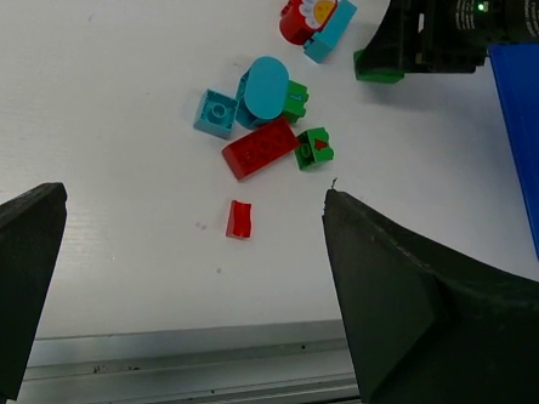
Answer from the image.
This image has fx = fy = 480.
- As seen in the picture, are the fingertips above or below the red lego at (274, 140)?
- below
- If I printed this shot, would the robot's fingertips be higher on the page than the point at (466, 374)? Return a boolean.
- true
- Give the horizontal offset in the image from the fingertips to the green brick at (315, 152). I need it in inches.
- 3.8 inches to the right
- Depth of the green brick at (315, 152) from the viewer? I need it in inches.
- 16.7 inches
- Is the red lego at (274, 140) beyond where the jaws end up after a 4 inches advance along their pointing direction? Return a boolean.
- true
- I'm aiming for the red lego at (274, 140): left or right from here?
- right
